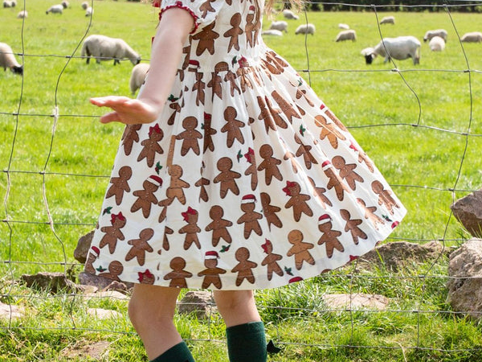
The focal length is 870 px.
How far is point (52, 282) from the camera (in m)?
4.477
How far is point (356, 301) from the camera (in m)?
4.152
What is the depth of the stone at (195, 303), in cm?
424.2
